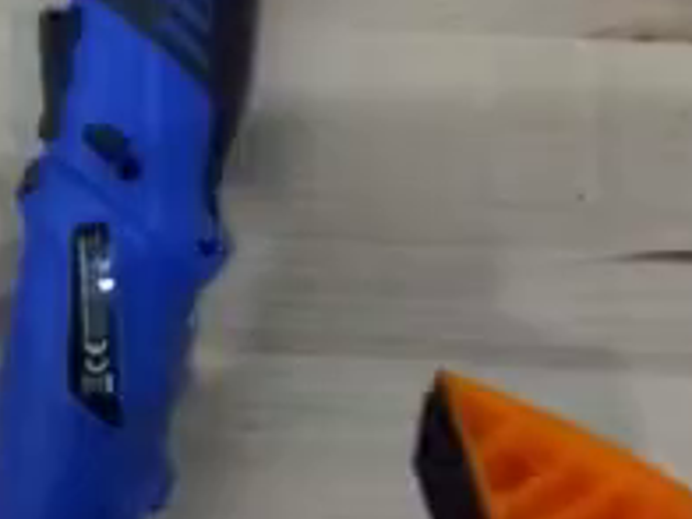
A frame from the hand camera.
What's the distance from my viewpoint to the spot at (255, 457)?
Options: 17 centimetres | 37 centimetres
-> 37 centimetres
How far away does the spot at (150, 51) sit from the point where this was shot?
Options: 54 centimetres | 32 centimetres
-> 32 centimetres
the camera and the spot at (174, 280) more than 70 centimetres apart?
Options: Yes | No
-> No
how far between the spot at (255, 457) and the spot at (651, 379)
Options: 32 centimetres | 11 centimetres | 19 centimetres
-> 11 centimetres
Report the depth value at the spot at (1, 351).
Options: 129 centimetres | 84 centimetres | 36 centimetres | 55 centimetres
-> 36 centimetres
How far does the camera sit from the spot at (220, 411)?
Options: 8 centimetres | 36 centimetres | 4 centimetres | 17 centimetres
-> 36 centimetres
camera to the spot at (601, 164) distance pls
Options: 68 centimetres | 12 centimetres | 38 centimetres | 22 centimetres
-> 38 centimetres
